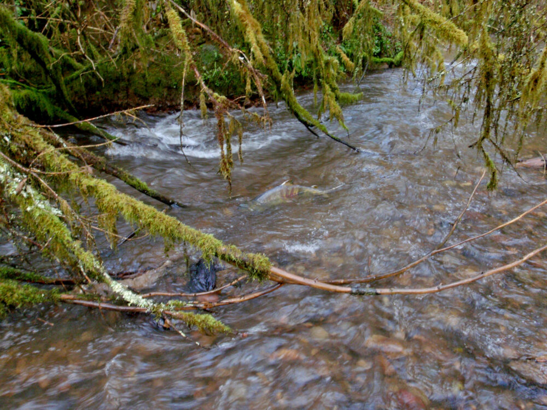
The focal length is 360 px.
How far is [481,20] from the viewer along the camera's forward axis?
3.54m

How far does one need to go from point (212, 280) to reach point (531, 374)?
8.73ft

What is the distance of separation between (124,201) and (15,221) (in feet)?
3.67

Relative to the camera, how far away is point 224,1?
211 inches

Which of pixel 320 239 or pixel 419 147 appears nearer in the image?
pixel 320 239

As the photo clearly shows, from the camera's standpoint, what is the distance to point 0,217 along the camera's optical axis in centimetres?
273

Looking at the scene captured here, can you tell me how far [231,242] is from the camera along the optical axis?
417cm

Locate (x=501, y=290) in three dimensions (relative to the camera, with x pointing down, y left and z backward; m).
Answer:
(0.77, -2.06, -3.28)

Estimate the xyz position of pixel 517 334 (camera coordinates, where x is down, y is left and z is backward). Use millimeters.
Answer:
(1015, -1911, -2840)

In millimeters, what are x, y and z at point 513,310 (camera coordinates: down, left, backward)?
(889, -2031, -3059)

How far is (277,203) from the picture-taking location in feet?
16.3

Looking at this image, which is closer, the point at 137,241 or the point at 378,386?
the point at 378,386

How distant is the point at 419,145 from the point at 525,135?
6.64 feet

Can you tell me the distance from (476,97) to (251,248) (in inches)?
119

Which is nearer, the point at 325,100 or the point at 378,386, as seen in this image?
the point at 378,386

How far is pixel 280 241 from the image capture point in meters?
4.20

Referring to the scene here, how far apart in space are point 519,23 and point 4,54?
833 cm

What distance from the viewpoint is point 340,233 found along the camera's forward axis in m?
4.24

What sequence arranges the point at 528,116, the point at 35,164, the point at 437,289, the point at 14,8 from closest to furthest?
the point at 437,289
the point at 35,164
the point at 528,116
the point at 14,8

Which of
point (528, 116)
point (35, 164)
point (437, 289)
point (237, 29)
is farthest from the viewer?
point (237, 29)

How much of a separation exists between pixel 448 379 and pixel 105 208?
108 inches

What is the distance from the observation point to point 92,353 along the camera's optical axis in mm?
2752

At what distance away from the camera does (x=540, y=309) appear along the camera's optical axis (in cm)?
304
